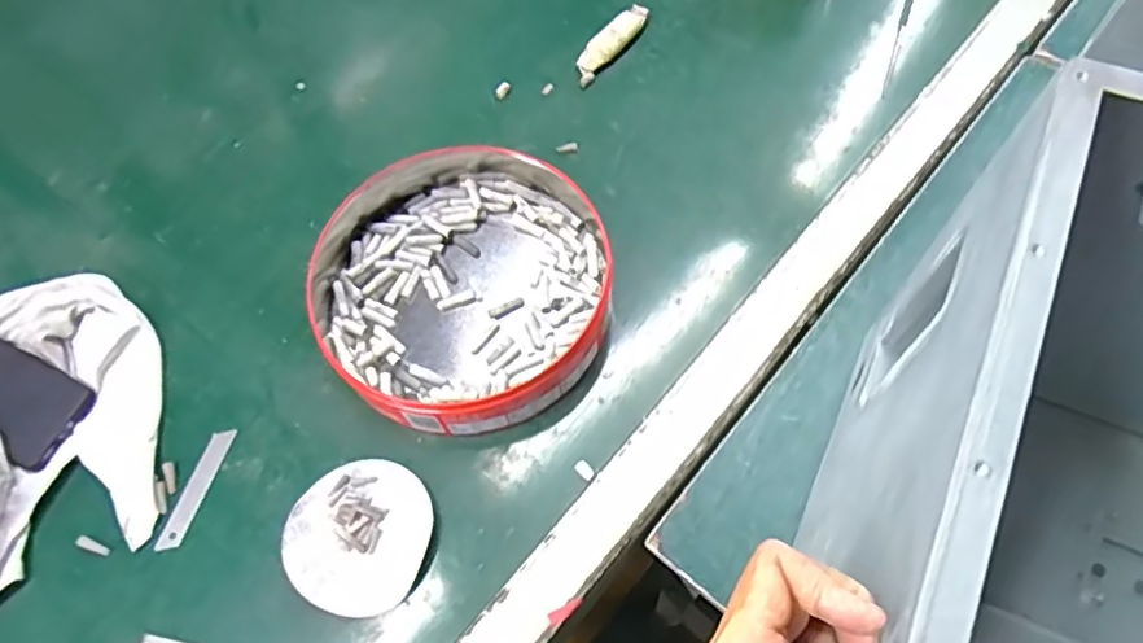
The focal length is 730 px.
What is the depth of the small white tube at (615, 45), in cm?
77.3
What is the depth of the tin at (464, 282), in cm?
64.0
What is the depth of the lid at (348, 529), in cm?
57.1
